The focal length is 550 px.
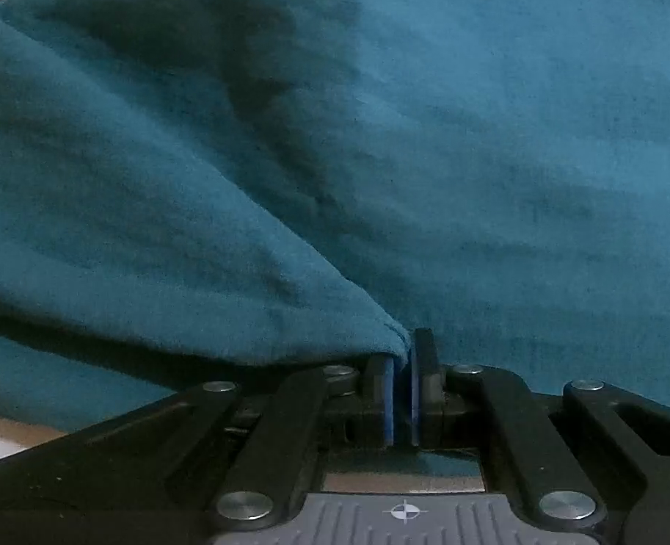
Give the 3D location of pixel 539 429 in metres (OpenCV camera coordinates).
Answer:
(0.030, 0.024, 0.077)

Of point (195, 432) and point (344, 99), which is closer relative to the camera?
point (195, 432)

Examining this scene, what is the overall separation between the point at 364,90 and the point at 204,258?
0.065m

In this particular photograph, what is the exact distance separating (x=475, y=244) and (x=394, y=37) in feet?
0.218

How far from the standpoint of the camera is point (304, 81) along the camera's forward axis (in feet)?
0.501

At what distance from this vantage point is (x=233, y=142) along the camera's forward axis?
0.158 meters

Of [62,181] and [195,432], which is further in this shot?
[62,181]

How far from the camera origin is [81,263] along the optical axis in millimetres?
153

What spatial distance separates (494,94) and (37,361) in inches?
6.52

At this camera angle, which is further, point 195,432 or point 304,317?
point 304,317

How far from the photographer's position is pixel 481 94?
154mm

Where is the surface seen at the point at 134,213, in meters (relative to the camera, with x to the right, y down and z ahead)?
(-0.058, -0.016, 0.150)

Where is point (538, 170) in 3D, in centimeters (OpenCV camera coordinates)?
(5.8, -2.9, 14.8)

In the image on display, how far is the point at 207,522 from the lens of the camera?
62 millimetres

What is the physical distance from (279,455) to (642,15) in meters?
0.183

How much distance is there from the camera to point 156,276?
15.0 cm

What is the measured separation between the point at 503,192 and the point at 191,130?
0.095m

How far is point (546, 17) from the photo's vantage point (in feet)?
0.523

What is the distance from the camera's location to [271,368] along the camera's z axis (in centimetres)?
14.0

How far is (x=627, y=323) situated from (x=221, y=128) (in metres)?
0.132

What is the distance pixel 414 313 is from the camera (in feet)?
0.481
